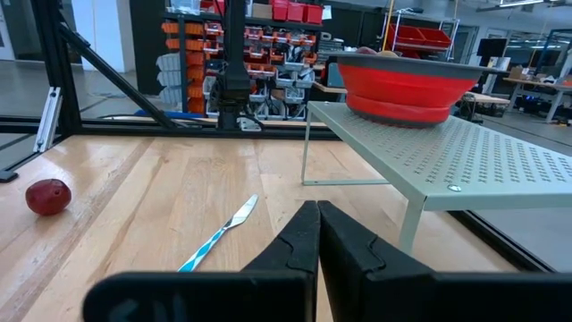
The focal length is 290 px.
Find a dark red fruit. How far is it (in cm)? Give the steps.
Pixel: (48, 193)
Endpoints: (48, 179), (48, 215)
Size in the image = 215 - 179 = 36 px
Real size: about 4.7 cm
Depth = focal length * real size / size in the image = 290 * 4.7 / 36 = 37.9 cm
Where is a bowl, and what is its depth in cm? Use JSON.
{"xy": [404, 89], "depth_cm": 33.2}
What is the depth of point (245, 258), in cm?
34.1
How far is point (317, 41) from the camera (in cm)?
241.7
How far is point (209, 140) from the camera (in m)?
0.713
